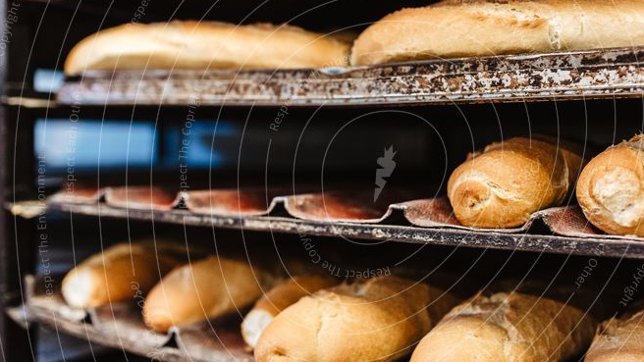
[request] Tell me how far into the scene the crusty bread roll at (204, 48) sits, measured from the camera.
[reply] I'd estimate 97.1 cm.
